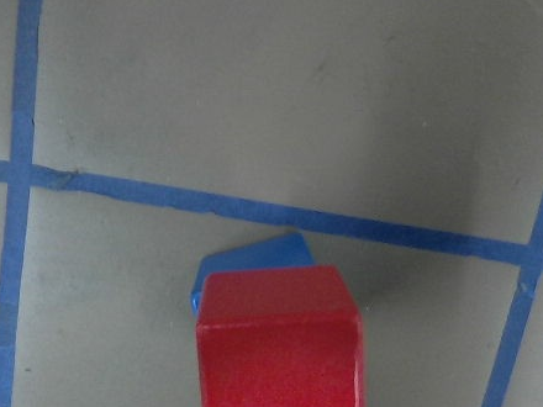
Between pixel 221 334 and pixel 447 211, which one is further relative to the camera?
pixel 447 211

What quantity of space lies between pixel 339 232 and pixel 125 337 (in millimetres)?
112

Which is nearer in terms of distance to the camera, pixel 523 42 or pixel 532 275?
pixel 523 42

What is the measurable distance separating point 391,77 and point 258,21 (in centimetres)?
6.1

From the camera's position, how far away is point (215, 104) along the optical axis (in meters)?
0.25

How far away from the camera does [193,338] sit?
26.9 cm

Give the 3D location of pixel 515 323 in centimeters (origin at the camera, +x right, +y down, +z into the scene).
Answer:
(11.5, 5.7, 27.3)

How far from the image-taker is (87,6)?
0.782ft

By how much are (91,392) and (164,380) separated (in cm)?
3.6

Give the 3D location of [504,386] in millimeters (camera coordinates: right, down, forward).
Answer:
(112, 89, 280)

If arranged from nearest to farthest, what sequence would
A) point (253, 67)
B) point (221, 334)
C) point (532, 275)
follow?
point (221, 334), point (253, 67), point (532, 275)

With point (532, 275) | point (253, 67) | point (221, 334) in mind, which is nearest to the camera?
point (221, 334)

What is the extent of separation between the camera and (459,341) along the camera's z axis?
0.899 ft

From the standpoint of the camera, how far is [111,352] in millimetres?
268

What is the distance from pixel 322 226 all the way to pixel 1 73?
15.4 centimetres

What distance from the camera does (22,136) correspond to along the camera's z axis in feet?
0.81

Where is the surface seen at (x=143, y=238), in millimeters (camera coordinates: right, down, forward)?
(-58, 16, 258)

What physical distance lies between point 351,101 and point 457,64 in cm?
4.7

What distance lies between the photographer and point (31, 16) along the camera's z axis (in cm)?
23.8

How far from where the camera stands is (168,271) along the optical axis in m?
0.26

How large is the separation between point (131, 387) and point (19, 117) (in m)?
0.14

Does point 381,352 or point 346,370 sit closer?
point 346,370

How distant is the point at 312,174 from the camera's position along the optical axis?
0.26 metres
